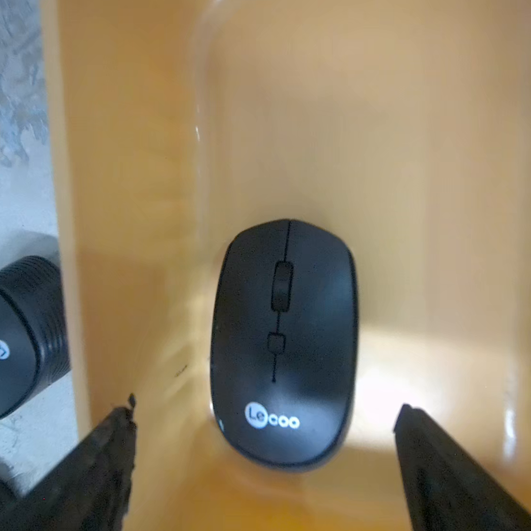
### Should the camera pan left to bring the yellow plastic bin at [475, 162] to the centre of the shot?
No.

### To drag the yellow plastic bin at [475, 162] away from the centre of the photo, which way should it be pulled, left or right?
Right.

